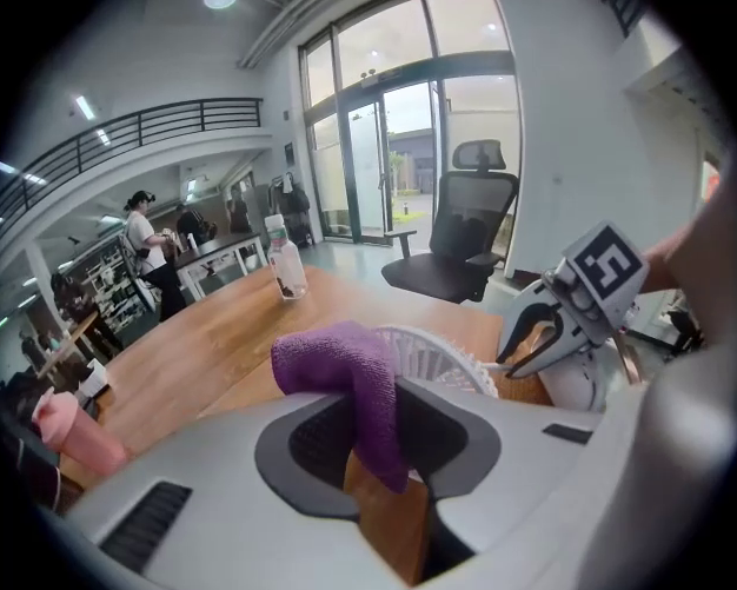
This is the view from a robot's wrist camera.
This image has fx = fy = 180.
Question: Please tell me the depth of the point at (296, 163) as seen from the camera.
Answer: 2.66 m.

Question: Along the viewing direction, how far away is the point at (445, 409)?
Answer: 0.06 m.

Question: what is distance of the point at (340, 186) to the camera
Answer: 2.82 m.

